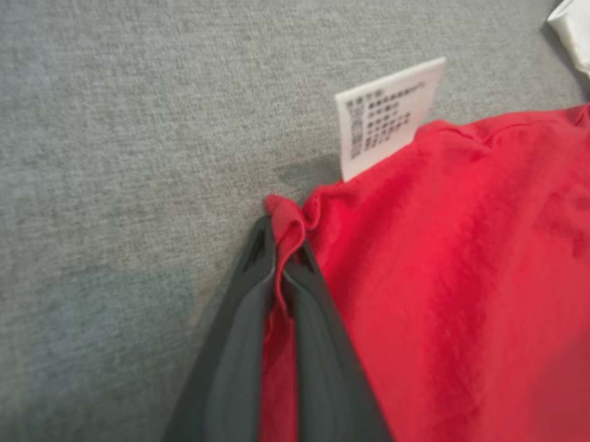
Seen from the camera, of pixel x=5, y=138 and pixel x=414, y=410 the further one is pixel x=414, y=410.
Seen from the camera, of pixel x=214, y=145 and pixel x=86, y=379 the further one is pixel x=214, y=145.
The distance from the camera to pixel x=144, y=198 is eight centimetres.
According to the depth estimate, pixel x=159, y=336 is eight centimetres from the camera.
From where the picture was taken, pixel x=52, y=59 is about eight centimetres away.
